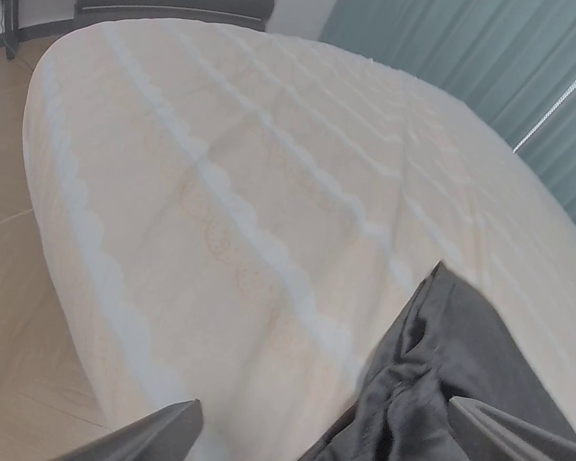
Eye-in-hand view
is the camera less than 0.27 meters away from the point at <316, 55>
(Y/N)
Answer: N
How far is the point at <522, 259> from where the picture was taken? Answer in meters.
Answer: 0.271 meters
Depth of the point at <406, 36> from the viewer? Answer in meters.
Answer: 1.496 meters
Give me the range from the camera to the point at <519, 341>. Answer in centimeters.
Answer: 17.1 centimeters
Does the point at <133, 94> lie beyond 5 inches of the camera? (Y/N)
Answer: Y
